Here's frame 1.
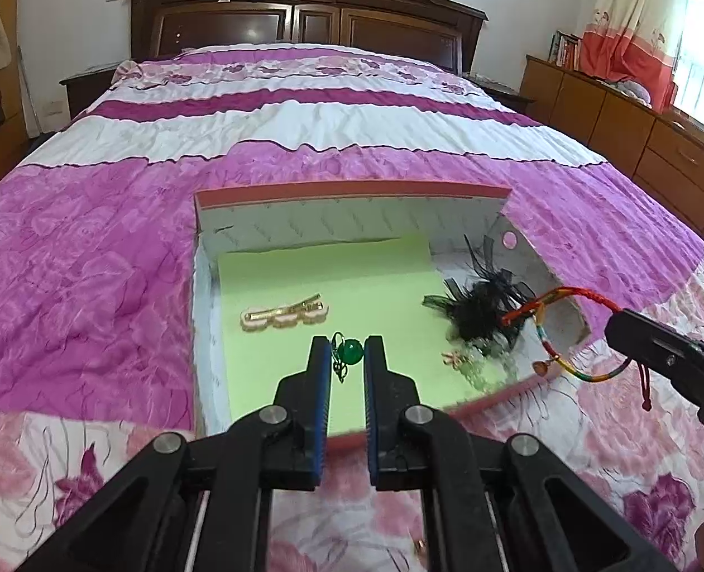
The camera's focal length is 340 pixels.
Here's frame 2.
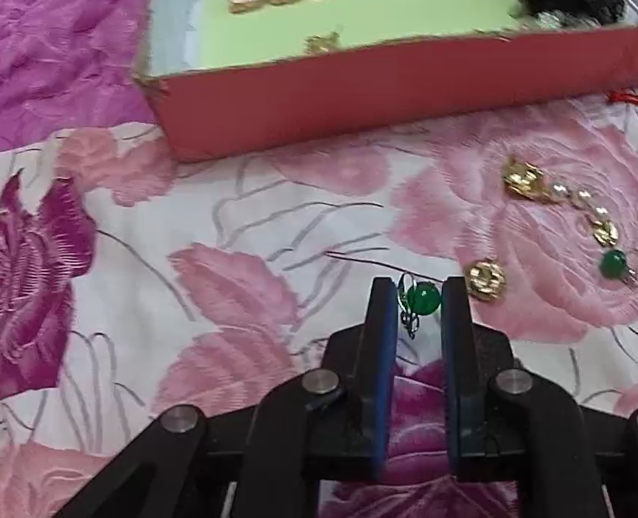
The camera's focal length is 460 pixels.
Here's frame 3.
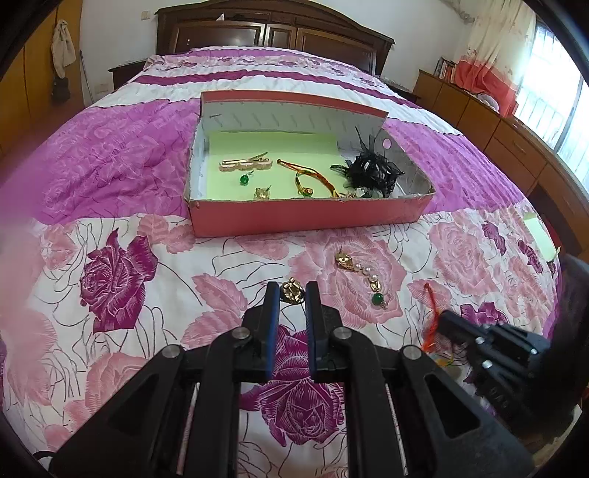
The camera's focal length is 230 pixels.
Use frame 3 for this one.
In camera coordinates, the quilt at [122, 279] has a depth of 0.142 m.
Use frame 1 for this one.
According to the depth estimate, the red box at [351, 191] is 0.249 m from the camera.
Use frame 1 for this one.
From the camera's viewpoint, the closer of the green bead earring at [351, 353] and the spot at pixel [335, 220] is the green bead earring at [351, 353].
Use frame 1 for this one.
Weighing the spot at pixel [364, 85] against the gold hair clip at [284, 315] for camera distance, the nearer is the gold hair clip at [284, 315].
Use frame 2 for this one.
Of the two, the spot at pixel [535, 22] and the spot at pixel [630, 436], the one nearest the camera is the spot at pixel [630, 436].
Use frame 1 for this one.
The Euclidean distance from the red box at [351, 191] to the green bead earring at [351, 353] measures 0.155 m.
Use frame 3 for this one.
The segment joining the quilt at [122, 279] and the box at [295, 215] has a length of 0.158 m.
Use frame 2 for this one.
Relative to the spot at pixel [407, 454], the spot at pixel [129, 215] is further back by 0.039 m.
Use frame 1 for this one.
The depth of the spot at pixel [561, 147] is 0.807 m.
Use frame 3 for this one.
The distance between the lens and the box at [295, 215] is 0.194 m.
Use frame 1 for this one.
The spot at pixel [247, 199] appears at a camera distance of 0.227 m.
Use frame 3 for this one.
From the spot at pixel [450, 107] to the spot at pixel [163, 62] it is 2.244 m.
